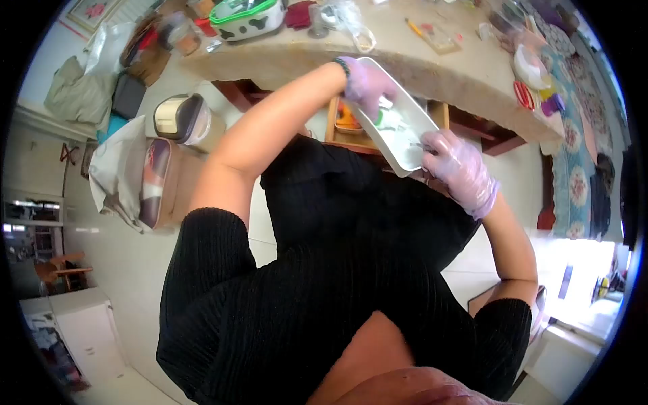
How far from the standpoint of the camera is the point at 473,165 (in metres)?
0.226

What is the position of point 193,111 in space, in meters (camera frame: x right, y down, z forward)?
(-0.510, -0.344, 0.669)

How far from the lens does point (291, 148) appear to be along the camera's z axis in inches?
16.37

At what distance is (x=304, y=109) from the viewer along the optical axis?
0.244 metres

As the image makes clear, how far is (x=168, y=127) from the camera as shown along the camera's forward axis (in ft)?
2.045

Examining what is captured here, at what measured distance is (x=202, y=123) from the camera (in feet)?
2.383

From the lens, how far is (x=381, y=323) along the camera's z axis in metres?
0.178

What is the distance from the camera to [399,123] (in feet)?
1.146

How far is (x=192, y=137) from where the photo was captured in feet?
2.287

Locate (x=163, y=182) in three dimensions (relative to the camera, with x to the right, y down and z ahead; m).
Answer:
(-0.563, -0.053, 0.590)

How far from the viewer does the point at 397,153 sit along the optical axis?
1.171 ft

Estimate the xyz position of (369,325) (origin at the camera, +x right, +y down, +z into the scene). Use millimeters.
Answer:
(48, 127, 174)
